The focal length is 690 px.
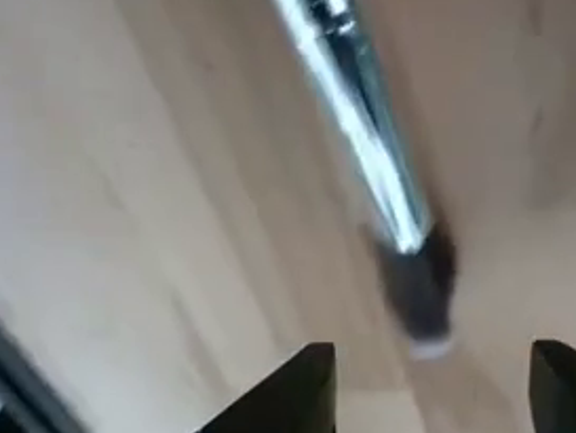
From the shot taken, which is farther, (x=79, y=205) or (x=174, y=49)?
(x=79, y=205)

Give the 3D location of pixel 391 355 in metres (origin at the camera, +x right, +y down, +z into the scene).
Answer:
(0.022, 0.030, 0.144)

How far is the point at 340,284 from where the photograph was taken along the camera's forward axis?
0.445 ft

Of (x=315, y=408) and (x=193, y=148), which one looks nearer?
(x=315, y=408)

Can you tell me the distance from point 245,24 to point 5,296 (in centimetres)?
9.8

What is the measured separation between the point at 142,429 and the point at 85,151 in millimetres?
91

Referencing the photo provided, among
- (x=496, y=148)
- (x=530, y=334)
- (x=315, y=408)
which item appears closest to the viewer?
(x=315, y=408)

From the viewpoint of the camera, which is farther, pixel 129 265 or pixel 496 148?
pixel 129 265

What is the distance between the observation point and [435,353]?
5.51 inches

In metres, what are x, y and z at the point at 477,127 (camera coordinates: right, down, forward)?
(0.030, -0.014, 0.106)

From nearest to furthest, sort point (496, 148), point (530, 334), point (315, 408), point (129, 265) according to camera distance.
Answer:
point (315, 408), point (496, 148), point (530, 334), point (129, 265)

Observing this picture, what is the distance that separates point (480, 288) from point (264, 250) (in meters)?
0.04

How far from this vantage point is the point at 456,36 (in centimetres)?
9.8

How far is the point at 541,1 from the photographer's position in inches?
3.60

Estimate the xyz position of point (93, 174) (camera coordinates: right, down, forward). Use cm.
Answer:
(-3.6, -0.8, 13.6)

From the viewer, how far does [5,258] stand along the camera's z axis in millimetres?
160

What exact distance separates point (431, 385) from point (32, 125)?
0.10 meters

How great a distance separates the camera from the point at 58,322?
17.0 centimetres

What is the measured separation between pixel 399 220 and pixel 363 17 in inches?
1.36

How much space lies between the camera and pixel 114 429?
0.20 metres

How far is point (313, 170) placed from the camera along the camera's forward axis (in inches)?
4.74

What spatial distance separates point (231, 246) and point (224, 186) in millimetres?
14

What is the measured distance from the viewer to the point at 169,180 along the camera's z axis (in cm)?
13.2
